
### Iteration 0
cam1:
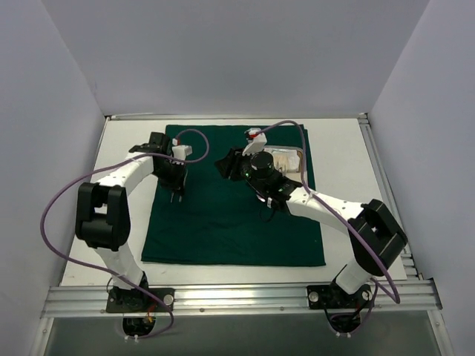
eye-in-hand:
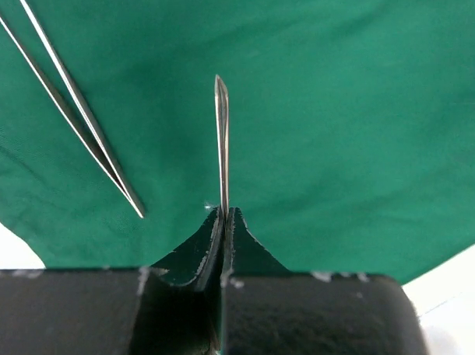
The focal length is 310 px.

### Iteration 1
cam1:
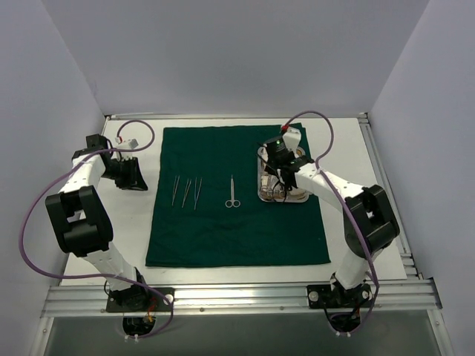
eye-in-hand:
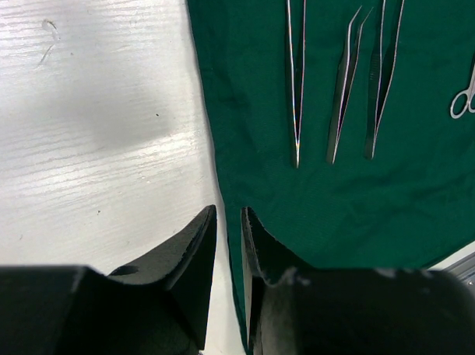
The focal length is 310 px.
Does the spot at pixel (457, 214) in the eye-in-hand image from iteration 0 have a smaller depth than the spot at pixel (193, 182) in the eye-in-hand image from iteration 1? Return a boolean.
False
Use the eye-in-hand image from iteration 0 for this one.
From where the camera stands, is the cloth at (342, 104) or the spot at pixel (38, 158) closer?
The spot at pixel (38, 158).
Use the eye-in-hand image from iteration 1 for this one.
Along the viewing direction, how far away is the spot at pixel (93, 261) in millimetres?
213 millimeters.
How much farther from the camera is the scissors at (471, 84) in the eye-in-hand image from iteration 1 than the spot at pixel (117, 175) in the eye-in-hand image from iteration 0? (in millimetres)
129 millimeters.
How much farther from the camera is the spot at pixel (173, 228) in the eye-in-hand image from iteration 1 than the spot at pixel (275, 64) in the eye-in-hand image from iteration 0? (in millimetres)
59 millimeters.
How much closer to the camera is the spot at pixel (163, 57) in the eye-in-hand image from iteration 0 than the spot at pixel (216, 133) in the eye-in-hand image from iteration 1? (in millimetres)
59 millimeters.
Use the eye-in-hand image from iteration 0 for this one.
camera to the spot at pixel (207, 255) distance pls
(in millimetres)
86 millimeters.
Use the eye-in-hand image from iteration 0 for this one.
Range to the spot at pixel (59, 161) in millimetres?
163 millimeters.
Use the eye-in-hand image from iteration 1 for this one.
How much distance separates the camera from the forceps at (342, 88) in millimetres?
234 millimeters.
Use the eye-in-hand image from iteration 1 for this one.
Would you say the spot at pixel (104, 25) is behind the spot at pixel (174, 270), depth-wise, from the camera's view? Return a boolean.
True
